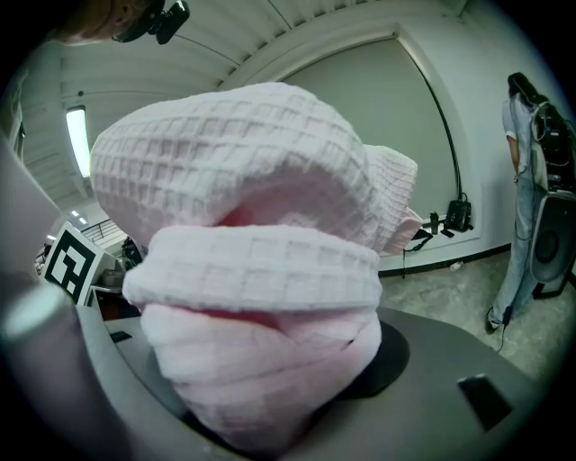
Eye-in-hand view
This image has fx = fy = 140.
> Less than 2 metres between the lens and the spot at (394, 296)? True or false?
true
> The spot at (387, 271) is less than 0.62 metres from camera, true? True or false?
false
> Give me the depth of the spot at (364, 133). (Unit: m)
1.086
